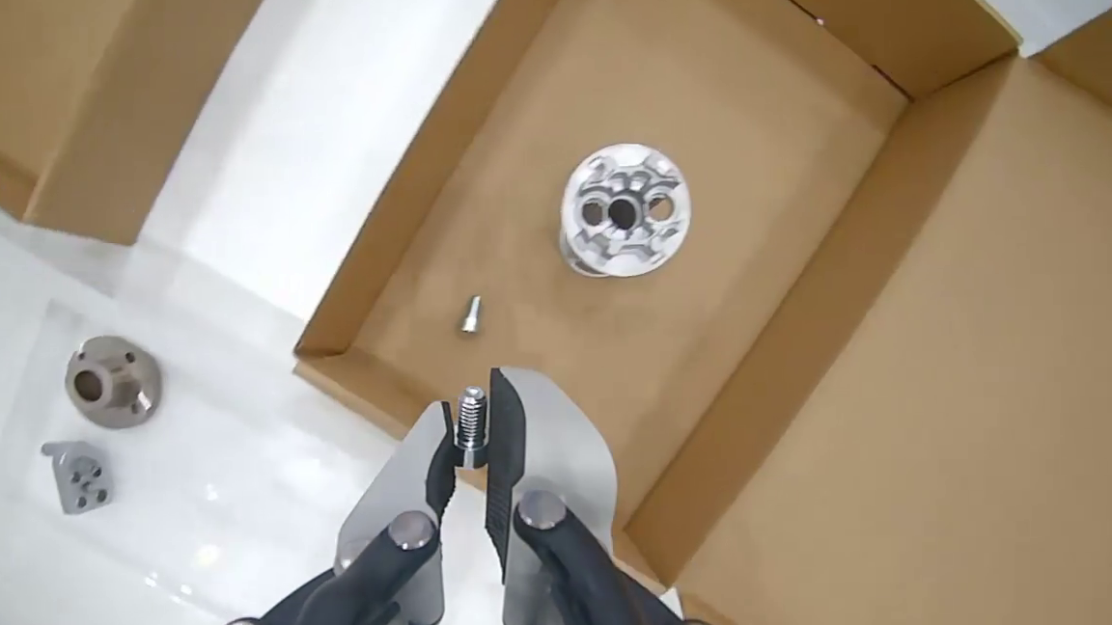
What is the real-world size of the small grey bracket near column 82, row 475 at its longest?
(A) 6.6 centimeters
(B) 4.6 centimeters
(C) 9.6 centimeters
B
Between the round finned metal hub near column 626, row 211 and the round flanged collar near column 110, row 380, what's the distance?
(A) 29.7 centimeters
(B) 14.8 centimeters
A
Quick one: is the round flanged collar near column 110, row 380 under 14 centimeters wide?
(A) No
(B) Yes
B
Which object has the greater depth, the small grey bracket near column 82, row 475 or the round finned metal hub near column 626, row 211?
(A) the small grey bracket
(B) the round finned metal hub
A
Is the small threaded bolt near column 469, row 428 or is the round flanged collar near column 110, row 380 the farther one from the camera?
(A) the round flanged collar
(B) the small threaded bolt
A
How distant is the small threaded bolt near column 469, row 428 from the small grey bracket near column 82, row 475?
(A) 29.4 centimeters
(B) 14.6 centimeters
A
